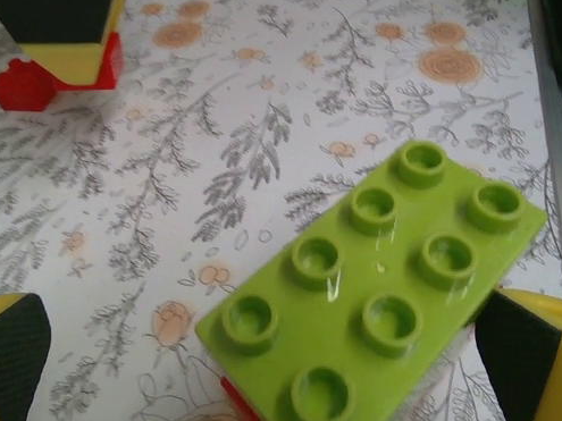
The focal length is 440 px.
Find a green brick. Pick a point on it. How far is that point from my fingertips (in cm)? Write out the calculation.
Where the fingertips would meet: at (261, 312), depth ≈ 9.4 cm
Green brick: at (337, 326), depth ≈ 7.8 cm
Ahead = object depth - fingertip depth = 7.8 - 9.4 = -1.6 cm
Right of the fingertips ≈ 1.3 cm
Down from the fingertips ≈ -0.3 cm
Distance = √(ahead² + right² + down²) = √((-1.6)² + 1.3² + (-0.3)²) = 2.1 cm
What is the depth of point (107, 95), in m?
0.304
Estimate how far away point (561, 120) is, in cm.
24.6
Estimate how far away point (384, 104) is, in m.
0.269
